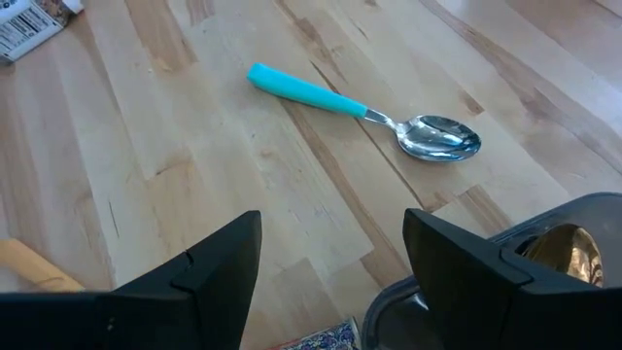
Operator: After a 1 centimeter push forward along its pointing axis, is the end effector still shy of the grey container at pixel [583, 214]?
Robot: Yes
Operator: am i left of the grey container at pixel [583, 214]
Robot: Yes
